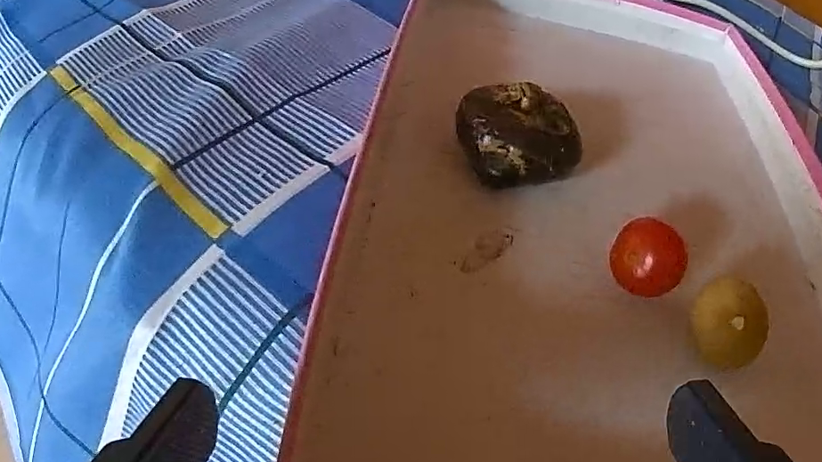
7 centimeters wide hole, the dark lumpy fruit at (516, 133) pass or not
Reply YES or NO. YES
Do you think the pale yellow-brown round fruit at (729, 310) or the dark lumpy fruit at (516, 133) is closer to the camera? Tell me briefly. Going with the pale yellow-brown round fruit.
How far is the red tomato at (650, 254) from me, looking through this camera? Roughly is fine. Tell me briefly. Somewhere near 16 centimeters.
